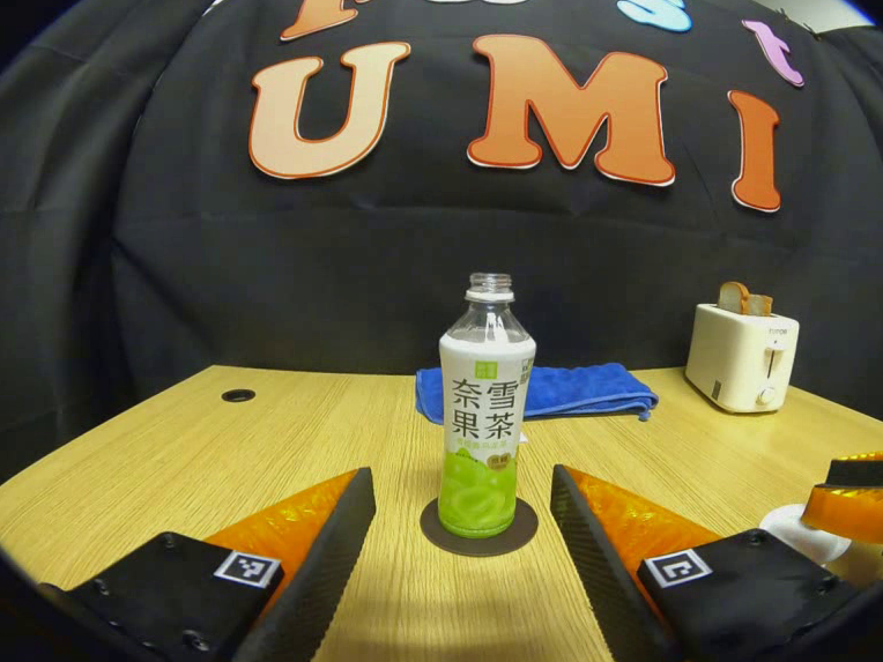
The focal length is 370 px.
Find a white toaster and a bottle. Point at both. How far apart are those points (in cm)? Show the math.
White toaster: at (740, 362), depth ≈ 27.8 cm
Bottle: at (488, 348), depth ≈ 13.9 cm
Offset in the image plane ≈ 26.3 cm
Depth offset = 27.8 - 13.9 = 13.9 cm
Straight-line distance = √(offset in the image plane² + depth offset²) = √(26.3² + 13.9²) = 29.7 cm
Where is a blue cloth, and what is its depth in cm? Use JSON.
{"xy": [576, 391], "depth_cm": 36.7}
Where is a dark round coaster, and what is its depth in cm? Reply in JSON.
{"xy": [509, 541], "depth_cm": 16.3}
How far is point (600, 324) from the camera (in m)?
0.431
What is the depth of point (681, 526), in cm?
7.8
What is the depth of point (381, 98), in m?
0.362
